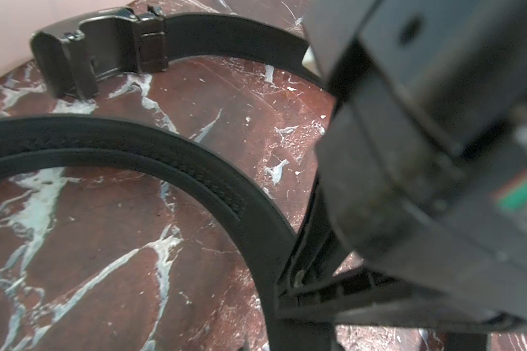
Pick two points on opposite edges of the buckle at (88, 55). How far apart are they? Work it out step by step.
True size: about 8.0 cm
Edges: (41, 71), (164, 30)
Apparent size = sqrt((164 - 41)^2 + (71 - 30)^2) = 130 px
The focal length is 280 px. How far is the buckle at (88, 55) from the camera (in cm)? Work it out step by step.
Distance from the camera = focal length * true size / apparent size = 280 * 8.0 / 130 = 17.2 cm
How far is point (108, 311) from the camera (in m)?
0.14
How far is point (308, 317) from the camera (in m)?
0.09
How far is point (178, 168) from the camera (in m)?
0.16
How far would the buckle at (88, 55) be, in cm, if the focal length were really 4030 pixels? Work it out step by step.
Distance from the camera = focal length * true size / apparent size = 4030 * 8.0 / 130 = 248.0 cm
